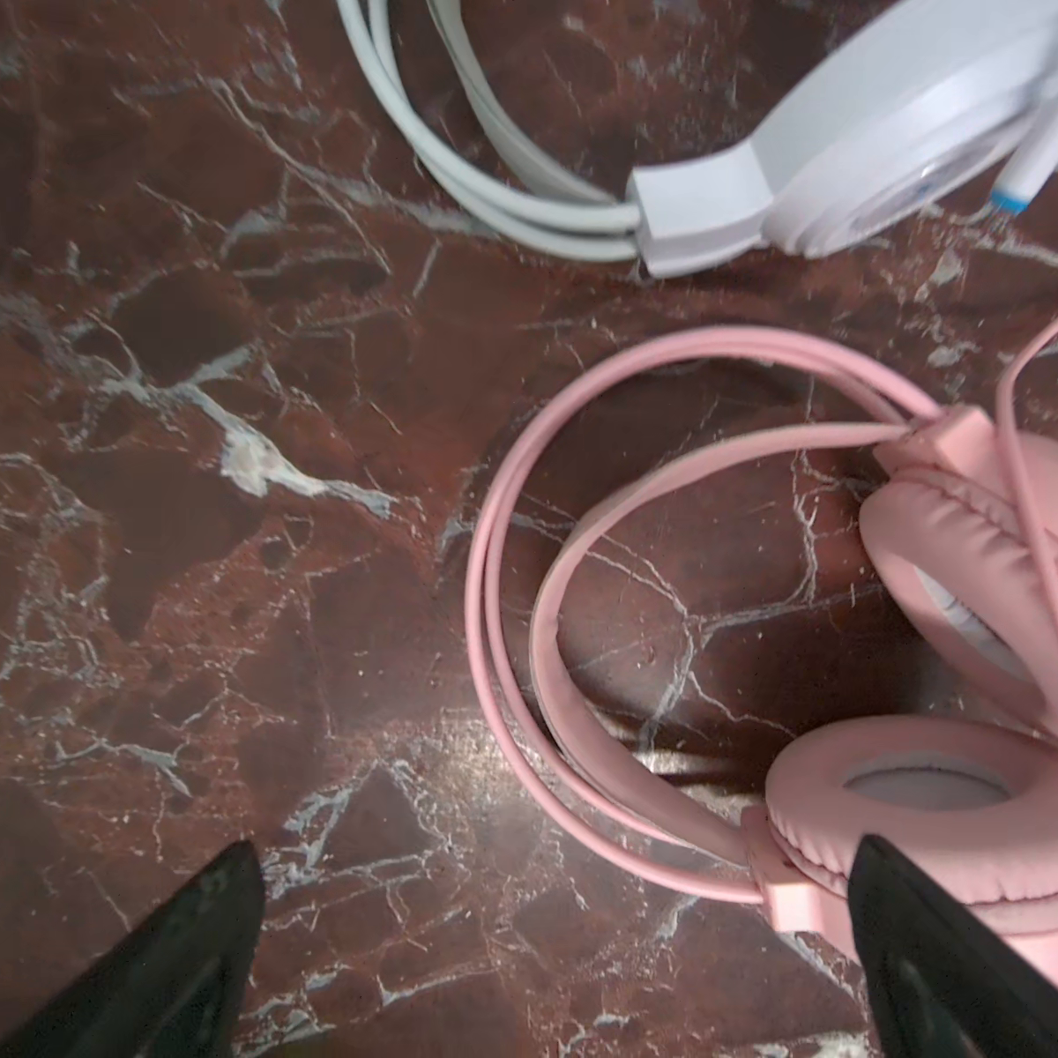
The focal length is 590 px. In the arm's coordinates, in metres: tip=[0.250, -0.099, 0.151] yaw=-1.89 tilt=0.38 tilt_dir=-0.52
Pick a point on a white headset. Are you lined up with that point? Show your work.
White headset: pixel (958, 82)
Where the gripper would land: (518, 629)
Offset right in the image ≈ 0.101 m
Offset up in the image ≈ 0.146 m
Image right, in the arm's axes = (cos(yaw), sin(yaw)) = (cos(-1.89), sin(-1.89)) = (-0.314, -0.949)
Image up, in the arm's axes = (-sin(yaw), cos(yaw)) = (0.949, -0.314)
Move = offset right × image right + offset up × image up = 0.101 × (-0.314, -0.949) + 0.146 × (0.949, -0.314) = (0.107, -0.142) m
Goal = tip + move = (0.250, -0.099) + (0.107, -0.142) = (0.357, -0.241) m
Length of the move = √(0.107² + (-0.142)²) = 0.178 m
Lined up (within 0.02 m)? 0.178 ≥ 0.02, so no
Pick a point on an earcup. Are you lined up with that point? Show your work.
Earcup: pixel (1024, 853)
Where the gripper would land: (518, 629)
Offset right in the image ≈ 0.132 m
Offset up in the image ≈ -0.036 m
Image right, in the arm's axes = (cos(yaw), sin(yaw)) = (cos(-1.89), sin(-1.89)) = (-0.314, -0.949)
Image up, in the arm's axes = (-sin(yaw), cos(yaw)) = (0.949, -0.314)
Move = offset right × image right + offset up × image up = 0.132 × (-0.314, -0.949) + (-0.036) × (0.949, -0.314) = (-0.076, -0.114) m
Goal = tip + move = (0.250, -0.099) + (-0.076, -0.114) = (0.174, -0.213) m
Length of the move = √((-0.076)² + (-0.114)²) = 0.137 m
Lined up (within 0.02 m)? 0.137 ≥ 0.02, so no
